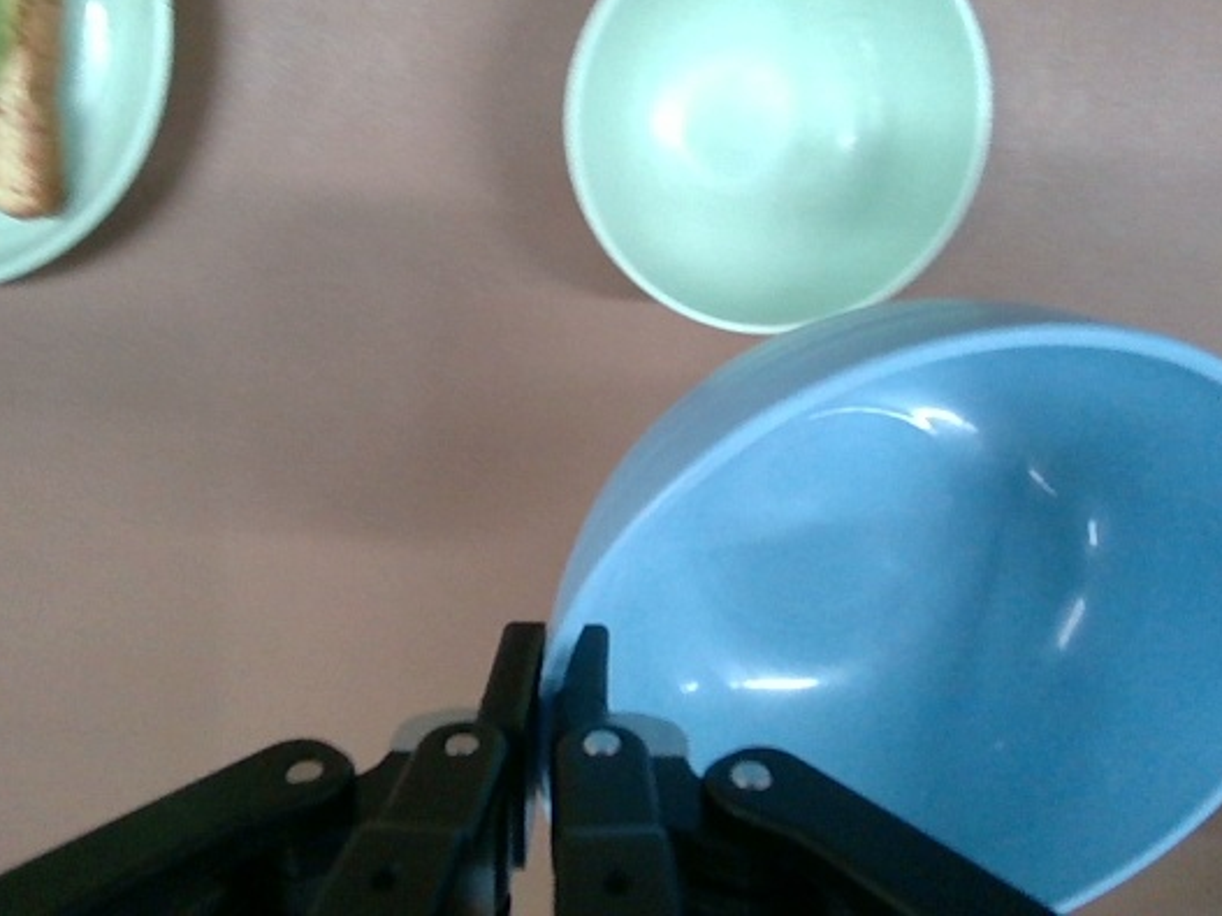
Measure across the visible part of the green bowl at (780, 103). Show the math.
Actual size: about 13.7 cm
Edges: (571, 177), (982, 40)
Apparent size = sqrt((982 - 571)^2 + (177 - 40)^2) = 433 px
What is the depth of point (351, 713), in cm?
39.4
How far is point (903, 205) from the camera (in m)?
0.312
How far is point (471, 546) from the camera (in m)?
0.376
